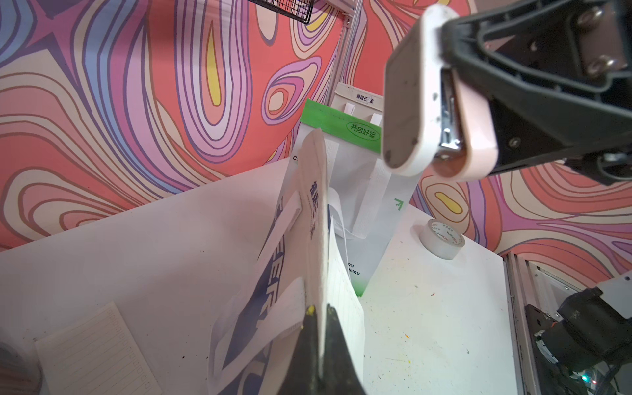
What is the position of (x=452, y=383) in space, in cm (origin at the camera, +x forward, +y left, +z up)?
(33.5, -20.4, -26.9)

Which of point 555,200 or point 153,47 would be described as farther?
point 555,200

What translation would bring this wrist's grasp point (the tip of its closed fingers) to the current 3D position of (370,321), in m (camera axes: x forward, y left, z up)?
(0.284, -0.091, -0.154)

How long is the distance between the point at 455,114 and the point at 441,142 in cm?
1.3

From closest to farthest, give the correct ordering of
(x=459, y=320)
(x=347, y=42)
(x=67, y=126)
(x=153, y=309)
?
(x=153, y=309) < (x=67, y=126) < (x=459, y=320) < (x=347, y=42)

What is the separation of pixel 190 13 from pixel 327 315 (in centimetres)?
51.8

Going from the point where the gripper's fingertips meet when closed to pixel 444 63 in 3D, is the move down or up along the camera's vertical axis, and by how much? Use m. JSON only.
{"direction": "up", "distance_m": 0.097}

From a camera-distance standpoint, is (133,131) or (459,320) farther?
(459,320)

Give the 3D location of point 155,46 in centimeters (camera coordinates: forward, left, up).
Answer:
(37.6, 27.6, 23.6)

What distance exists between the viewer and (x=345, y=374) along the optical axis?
0.201 feet

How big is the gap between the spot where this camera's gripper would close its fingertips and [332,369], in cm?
3.3

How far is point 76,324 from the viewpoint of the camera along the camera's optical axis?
277mm

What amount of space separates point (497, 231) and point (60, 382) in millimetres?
932

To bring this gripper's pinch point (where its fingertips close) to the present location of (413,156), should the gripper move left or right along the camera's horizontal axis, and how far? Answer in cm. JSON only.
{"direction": "right", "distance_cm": 3.4}

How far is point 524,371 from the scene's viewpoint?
1.250 feet

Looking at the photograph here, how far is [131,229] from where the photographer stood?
40.0 centimetres

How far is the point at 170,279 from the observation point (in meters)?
0.35

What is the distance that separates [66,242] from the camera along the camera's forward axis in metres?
0.35

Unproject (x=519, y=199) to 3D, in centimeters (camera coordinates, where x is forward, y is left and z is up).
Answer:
(61.8, -56.5, -1.3)

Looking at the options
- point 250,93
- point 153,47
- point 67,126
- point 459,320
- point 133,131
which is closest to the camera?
point 67,126

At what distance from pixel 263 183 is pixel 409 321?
0.46 meters

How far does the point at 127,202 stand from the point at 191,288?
0.794 ft

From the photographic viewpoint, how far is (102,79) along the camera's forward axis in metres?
0.34

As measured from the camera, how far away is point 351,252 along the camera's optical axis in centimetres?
37.1

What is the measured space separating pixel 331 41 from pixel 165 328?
808 mm

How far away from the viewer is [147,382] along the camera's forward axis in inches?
9.89

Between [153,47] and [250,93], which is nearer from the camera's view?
[153,47]
